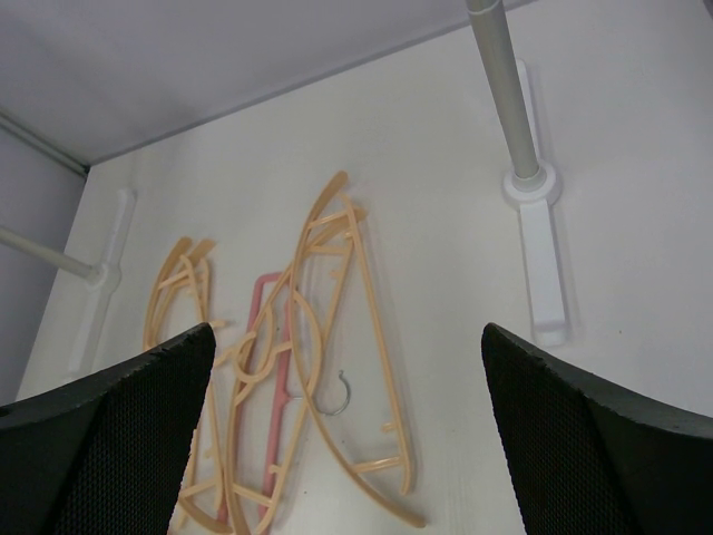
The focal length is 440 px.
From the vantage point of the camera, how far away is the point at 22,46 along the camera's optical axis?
2.404 ft

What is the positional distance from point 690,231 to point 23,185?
113.0 cm

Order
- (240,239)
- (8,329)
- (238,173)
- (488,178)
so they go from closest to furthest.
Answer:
(488,178) → (240,239) → (238,173) → (8,329)

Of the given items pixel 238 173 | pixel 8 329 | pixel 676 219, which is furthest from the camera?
pixel 8 329

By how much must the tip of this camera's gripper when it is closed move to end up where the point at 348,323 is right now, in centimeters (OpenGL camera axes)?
(-0.6, -4.5, -39.1)

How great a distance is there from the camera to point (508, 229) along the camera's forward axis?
1.648 feet

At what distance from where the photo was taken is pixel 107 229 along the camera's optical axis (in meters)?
0.842

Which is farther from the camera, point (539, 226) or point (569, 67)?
point (569, 67)

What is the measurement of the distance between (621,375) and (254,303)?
444mm

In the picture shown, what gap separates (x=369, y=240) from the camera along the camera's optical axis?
0.576 metres

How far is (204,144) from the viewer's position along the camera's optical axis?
821 mm

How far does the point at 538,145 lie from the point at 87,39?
735 millimetres

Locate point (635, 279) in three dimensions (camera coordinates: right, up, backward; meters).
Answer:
(0.275, -0.008, -0.426)

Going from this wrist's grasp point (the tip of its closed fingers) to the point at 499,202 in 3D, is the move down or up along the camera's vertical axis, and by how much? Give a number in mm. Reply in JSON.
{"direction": "up", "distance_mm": 102}

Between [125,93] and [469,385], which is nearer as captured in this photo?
[469,385]

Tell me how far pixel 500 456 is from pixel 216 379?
1.217 feet

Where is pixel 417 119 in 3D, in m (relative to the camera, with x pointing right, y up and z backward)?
(0.087, 0.217, -0.626)

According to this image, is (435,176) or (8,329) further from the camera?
(8,329)

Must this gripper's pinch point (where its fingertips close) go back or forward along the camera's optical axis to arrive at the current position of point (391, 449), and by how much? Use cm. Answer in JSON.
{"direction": "forward", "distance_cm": 30.9}

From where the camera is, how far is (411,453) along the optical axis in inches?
17.64

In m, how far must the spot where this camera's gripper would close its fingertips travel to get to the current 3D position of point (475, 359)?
0.344

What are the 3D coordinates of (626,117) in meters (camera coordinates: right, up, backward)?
(0.311, 0.177, -0.496)

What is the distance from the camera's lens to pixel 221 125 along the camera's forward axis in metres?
0.823

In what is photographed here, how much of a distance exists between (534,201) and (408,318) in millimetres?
191

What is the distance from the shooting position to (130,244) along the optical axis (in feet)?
2.600

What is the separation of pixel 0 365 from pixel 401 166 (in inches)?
31.87

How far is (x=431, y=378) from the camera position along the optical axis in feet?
1.543
